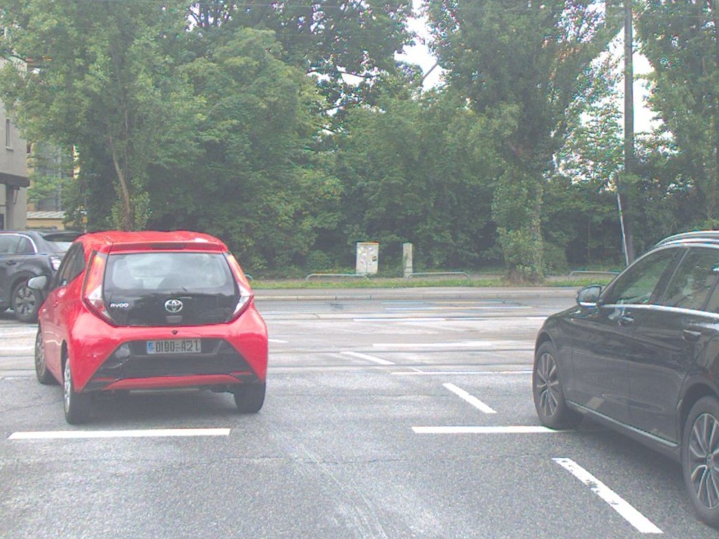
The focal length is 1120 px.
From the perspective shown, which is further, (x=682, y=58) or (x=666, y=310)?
(x=682, y=58)

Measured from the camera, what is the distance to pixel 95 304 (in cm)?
826

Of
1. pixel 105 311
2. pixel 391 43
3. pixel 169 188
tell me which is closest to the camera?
pixel 105 311

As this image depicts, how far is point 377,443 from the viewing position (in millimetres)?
8043

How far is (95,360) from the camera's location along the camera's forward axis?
8.28 metres

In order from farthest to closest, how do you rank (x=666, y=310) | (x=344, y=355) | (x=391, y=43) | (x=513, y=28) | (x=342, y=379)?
1. (x=391, y=43)
2. (x=513, y=28)
3. (x=344, y=355)
4. (x=342, y=379)
5. (x=666, y=310)

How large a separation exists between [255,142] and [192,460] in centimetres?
3164

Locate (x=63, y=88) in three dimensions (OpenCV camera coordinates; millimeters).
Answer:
(-8181, -4753, 30594)

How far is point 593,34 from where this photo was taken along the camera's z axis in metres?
30.1

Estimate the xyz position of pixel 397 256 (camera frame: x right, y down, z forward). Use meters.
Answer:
(1.38, -0.47, 40.60)

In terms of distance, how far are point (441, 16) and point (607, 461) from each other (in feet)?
86.0

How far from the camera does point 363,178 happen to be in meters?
38.8

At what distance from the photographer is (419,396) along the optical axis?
10.1m

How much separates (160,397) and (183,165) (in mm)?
27491

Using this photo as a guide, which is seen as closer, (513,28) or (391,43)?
(513,28)

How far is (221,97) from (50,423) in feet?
111

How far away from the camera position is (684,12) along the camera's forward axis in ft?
125

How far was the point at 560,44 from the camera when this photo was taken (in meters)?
33.0

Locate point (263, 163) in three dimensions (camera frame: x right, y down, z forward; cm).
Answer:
(-327, -343, 3787)

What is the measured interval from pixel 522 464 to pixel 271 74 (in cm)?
3257

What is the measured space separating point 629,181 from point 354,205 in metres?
9.52

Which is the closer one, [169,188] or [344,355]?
[344,355]

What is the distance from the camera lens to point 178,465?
23.9ft
